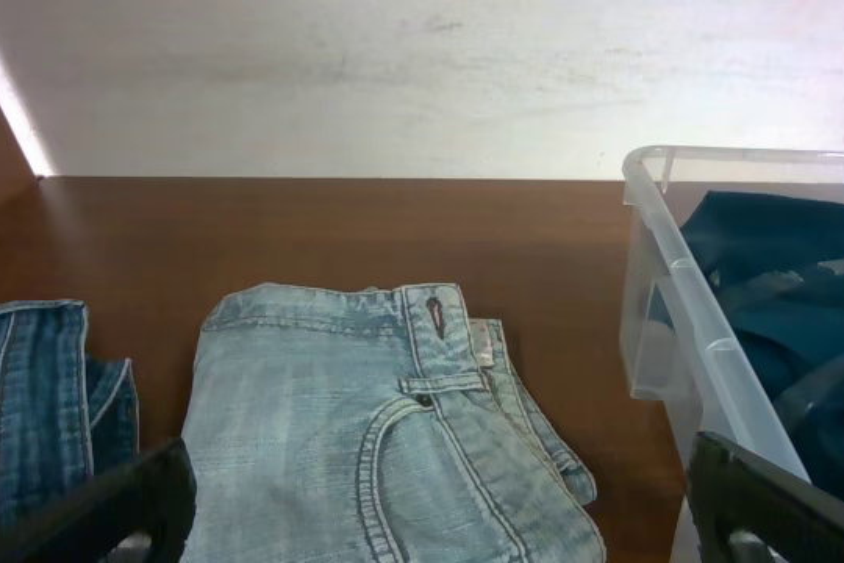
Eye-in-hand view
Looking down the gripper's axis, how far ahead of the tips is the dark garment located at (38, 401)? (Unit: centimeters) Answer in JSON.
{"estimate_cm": 13.8}
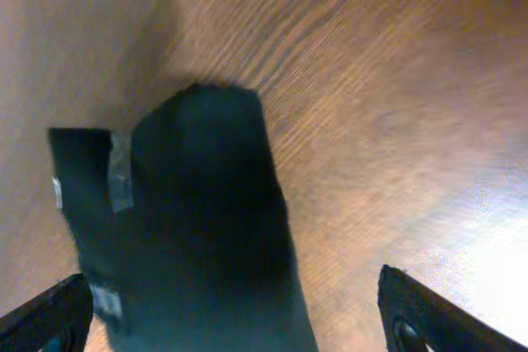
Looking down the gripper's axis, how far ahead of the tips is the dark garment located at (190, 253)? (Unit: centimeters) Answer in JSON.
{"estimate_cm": 4.9}
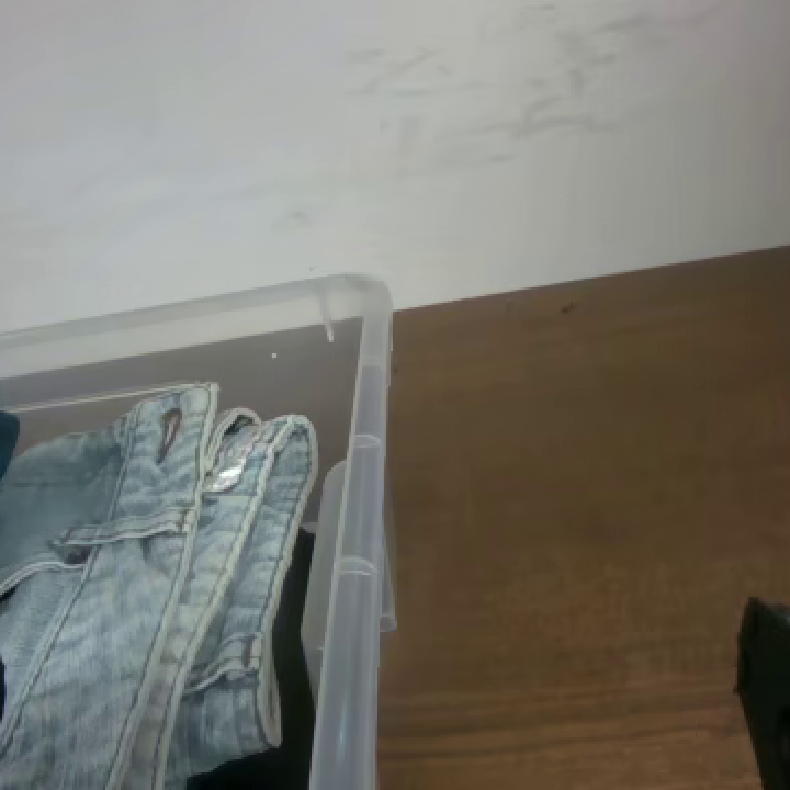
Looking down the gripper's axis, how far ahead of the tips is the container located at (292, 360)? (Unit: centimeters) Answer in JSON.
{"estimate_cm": 24.9}
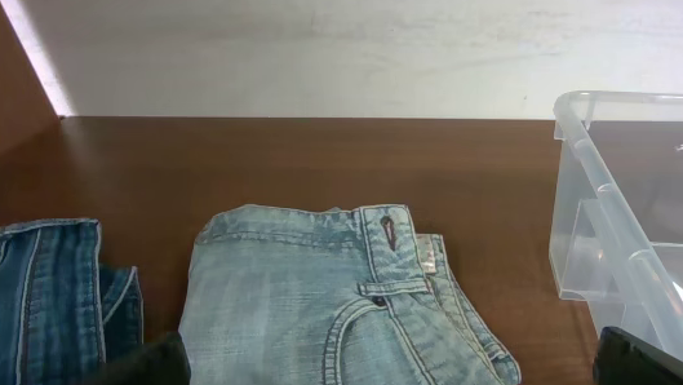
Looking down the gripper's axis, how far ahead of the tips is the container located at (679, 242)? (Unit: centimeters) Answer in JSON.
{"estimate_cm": 24.3}
